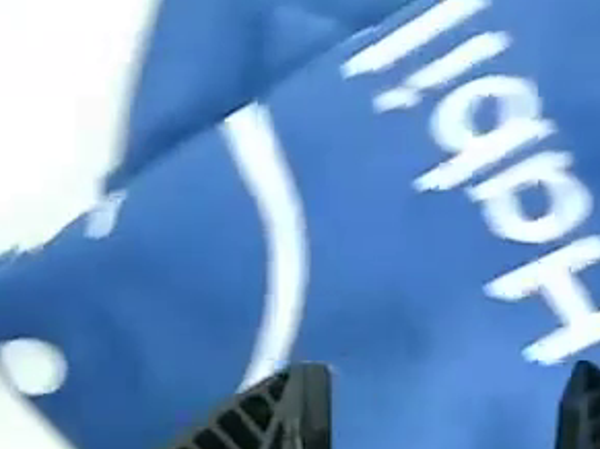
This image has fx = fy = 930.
[request] Is the spot at pixel <372, 320> more distant from the camera than 9 cm? Return a boolean.
[reply] true
[request] Who's farther from the camera here, the spot at pixel <161, 64> or the spot at pixel <207, 147>?
[reply] the spot at pixel <161, 64>
[request] What's the z-distance of the spot at pixel <415, 29> from the camera? [centimeters]
[reply] 13.3 cm
[request] Estimate the camera's range to the spot at pixel <104, 375>. [centimeters]
[reply] 14.6 cm
[request] How far is the spot at pixel <207, 147> from the spot at pixel <147, 254>? [centimeters]
[reply] 1.8 cm
[request] Camera distance of the spot at pixel <147, 254>? [centimeters]
[reply] 13.9 cm
